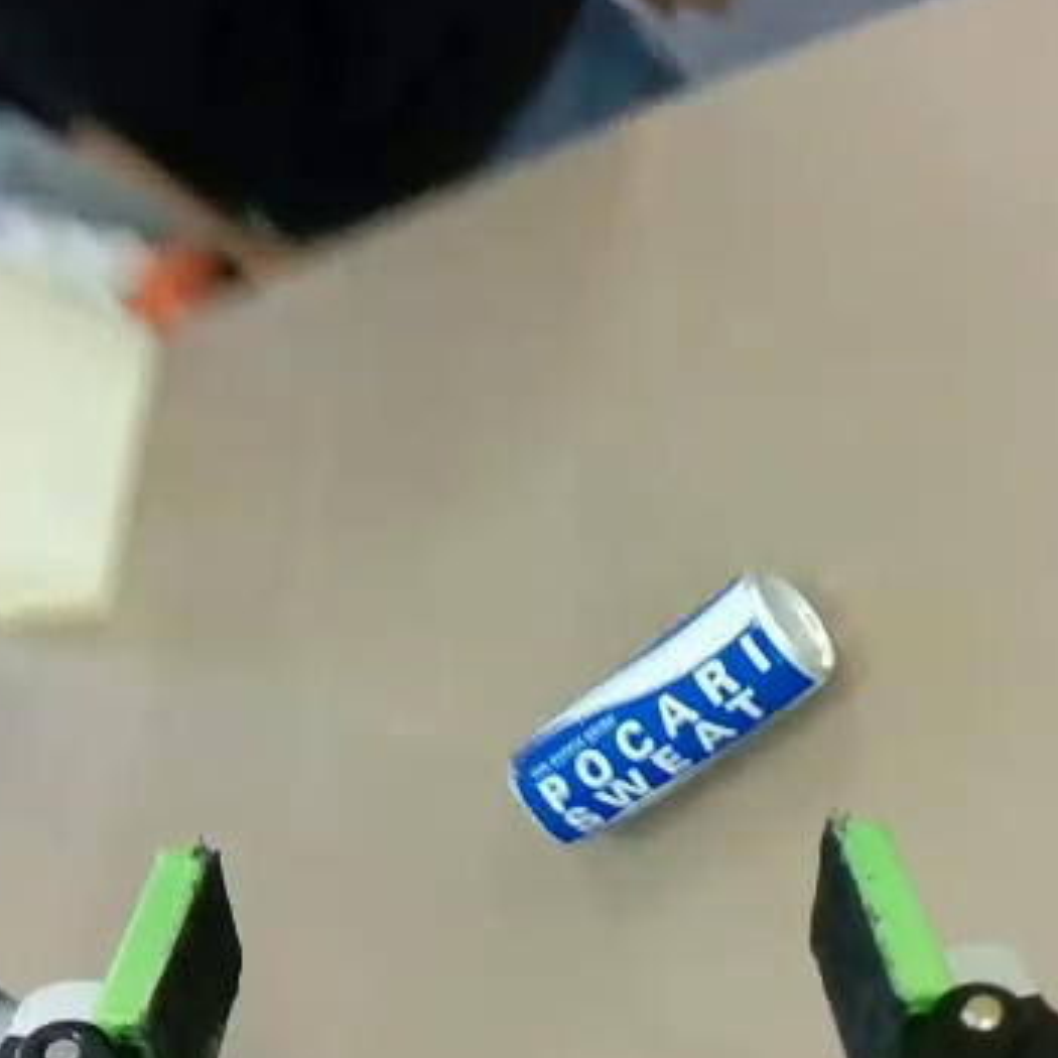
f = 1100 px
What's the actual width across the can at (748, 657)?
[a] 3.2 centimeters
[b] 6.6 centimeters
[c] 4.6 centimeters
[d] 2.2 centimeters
[c]

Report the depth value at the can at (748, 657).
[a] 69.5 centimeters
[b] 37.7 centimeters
[b]

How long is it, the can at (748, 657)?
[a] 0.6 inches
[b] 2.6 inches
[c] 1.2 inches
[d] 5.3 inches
[d]

